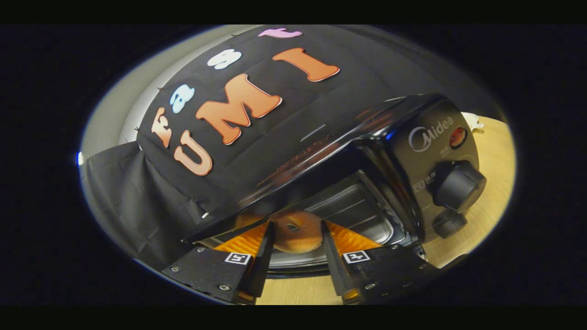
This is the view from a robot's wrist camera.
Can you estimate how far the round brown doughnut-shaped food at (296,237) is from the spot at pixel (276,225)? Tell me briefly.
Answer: Just about 2.5 cm.
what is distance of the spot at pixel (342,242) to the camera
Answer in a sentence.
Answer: It's 9.6 cm away.
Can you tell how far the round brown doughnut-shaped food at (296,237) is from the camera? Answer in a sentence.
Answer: The camera is 12.4 cm from the round brown doughnut-shaped food at (296,237).
